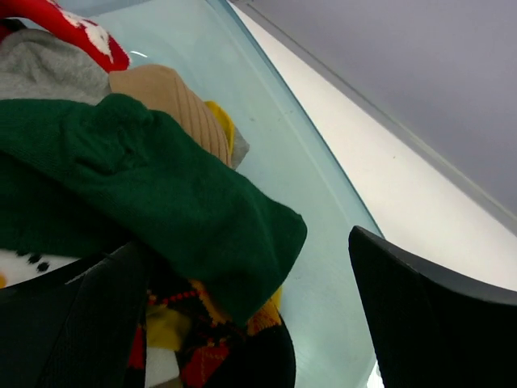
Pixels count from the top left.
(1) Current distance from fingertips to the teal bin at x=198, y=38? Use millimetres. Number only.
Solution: 299
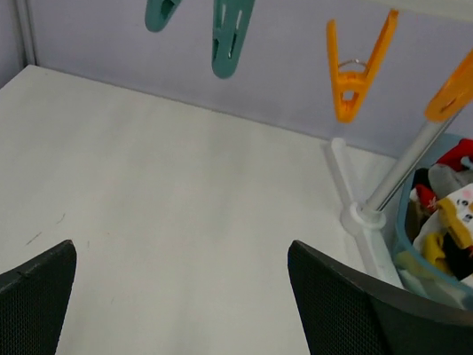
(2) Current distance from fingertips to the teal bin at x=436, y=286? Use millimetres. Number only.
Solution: 393
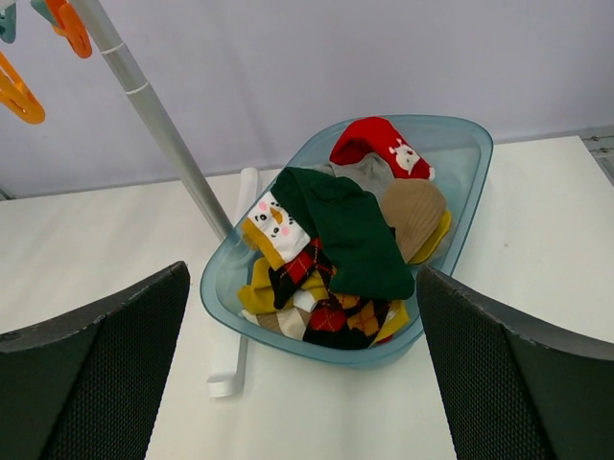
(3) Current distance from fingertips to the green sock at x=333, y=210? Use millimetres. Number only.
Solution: 208
